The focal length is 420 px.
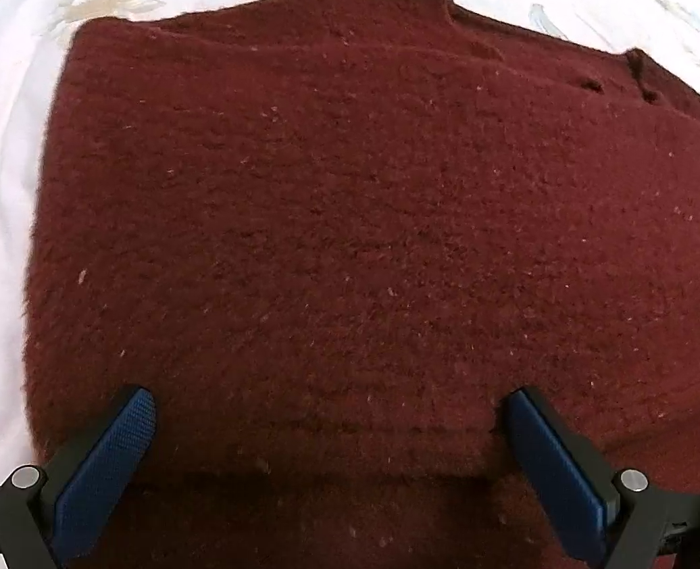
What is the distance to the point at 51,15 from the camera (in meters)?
0.18

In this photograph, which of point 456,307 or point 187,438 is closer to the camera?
point 187,438

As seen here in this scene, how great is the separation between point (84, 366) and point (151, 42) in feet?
0.45

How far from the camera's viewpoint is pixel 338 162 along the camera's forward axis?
13.7 cm

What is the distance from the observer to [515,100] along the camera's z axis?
0.508 ft

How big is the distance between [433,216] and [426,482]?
0.09 meters

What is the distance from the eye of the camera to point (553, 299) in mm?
134

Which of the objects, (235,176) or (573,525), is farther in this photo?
(235,176)

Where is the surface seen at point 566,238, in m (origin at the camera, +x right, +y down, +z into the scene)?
(0.083, -0.016, 0.141)

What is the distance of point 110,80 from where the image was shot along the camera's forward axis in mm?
134

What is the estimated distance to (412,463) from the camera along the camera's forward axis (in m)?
0.12

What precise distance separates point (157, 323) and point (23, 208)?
98mm

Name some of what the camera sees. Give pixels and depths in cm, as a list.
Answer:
- dark red knitted sweater [391, 232]: 13.3 cm

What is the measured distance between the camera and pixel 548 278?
135mm

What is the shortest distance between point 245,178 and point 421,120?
68 mm

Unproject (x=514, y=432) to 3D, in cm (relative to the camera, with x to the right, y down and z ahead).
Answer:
(5.0, 4.5, 11.3)

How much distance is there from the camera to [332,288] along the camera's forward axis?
127mm
